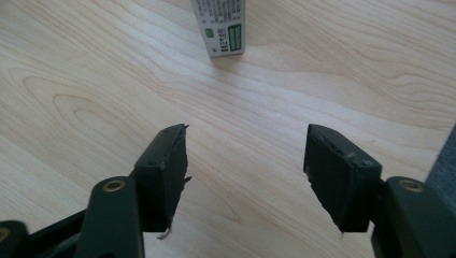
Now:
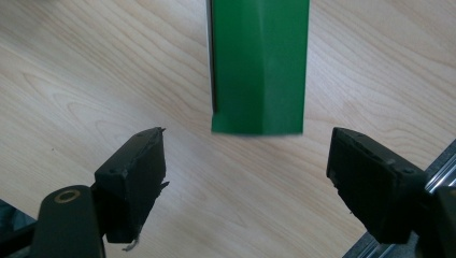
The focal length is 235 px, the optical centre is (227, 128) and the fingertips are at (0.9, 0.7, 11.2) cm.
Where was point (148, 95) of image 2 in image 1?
[117, 61]
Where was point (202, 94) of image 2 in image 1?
[177, 55]
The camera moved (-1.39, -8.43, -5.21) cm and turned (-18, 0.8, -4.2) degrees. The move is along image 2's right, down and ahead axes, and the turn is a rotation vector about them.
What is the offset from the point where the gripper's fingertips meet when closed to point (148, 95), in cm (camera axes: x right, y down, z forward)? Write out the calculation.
In image 1: (117, 61)
Lens distortion: small
Corrected for the turn = (117, 61) rotated by (18, -0.8, 4.2) degrees = (103, -41)
Parallax in y = -41 − 95 = -136 px
Pixels from centre = -41 − 128 = -169 px
Depth = (focal length × move down − pixels from centre × move ahead) ÷ parallax = (235 × (-8.43) − (-169) × (-5.21)) ÷ (-136) = (-1981.05 − 880.49) ÷ (-136) = -2861.54 ÷ (-136) = 21.0 cm
Right of the camera = (x − centre x) × depth ÷ focal length = (148 − 227) × 21.0 ÷ 235 = -7.1 cm
Down from the camera = (y − centre y) × depth ÷ focal length = (95 − 128) × 21.0 ÷ 235 = -2.9 cm
From the fingertips = (right, down, depth) − fingertips = (-7.1, -2.9, 21.0) − (0.9, 0.7, 11.2) = (-8.0, -3.6, 9.8) cm
Between the fingers? no
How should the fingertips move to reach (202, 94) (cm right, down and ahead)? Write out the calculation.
In image 1: (177, 55)
Lens distortion: small
Corrected for the turn = (177, 55) rotated by (18, -0.8, 4.2) degrees = (174, -43)
Parallax in y = -43 − 94 = -137 px
Pixels from centre = -43 − 128 = -171 px
Depth = (focal length × move down − pixels from centre × move ahead) ÷ parallax = (235 × (-8.43) − (-171) × (-5.21)) ÷ (-137) = (-1981.05 − 890.91) ÷ (-137) = -2871.96 ÷ (-137) = 21.0 cm
Right of the camera = (x − centre x) × depth ÷ focal length = (202 − 227) × 21.0 ÷ 235 = -2.2 cm
Down from the camera = (y − centre y) × depth ÷ focal length = (94 − 128) × 21.0 ÷ 235 = -3.0 cm
From the fingertips = (right, down, depth) − fingertips = (-2.2, -3.0, 21.0) − (0.9, 0.7, 11.2) = (-3.1, -3.7, 9.8) cm
Between the fingers? no
